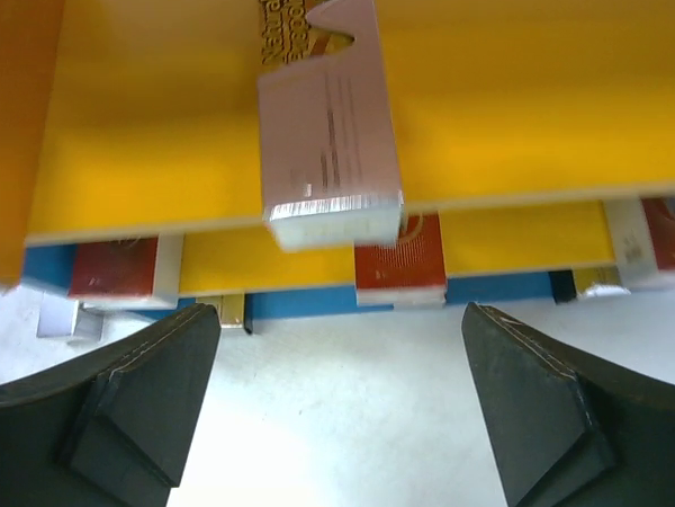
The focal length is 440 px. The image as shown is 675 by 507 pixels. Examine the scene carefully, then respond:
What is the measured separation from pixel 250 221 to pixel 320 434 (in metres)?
0.291

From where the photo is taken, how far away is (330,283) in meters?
0.315

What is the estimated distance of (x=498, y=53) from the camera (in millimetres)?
201

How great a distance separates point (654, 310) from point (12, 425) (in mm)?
513

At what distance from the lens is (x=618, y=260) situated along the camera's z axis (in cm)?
29.6

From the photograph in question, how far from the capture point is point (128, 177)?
19.6cm

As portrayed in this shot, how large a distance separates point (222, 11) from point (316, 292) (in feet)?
0.927

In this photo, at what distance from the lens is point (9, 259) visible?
0.180 m

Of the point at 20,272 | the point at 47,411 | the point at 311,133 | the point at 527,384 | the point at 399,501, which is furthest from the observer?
the point at 399,501

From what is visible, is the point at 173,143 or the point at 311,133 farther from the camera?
the point at 173,143

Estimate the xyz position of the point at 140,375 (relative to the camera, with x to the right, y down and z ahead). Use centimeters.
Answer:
(-4.4, 2.7, 9.8)

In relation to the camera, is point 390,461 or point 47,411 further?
point 390,461

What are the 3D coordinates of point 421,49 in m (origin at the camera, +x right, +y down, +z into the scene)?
(0.039, -0.095, 0.204)

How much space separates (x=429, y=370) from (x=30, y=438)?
39.5cm

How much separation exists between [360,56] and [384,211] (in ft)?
0.194

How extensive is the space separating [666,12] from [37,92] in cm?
29.3

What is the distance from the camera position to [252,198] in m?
0.189

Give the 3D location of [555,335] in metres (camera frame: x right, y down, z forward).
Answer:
(0.212, 0.080, 0.429)

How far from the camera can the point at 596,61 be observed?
0.646ft

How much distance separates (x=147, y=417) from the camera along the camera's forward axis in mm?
102

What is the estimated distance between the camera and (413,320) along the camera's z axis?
0.441m

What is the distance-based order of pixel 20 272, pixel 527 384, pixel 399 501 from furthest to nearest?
pixel 399 501 → pixel 20 272 → pixel 527 384

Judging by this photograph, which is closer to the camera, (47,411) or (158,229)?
(47,411)
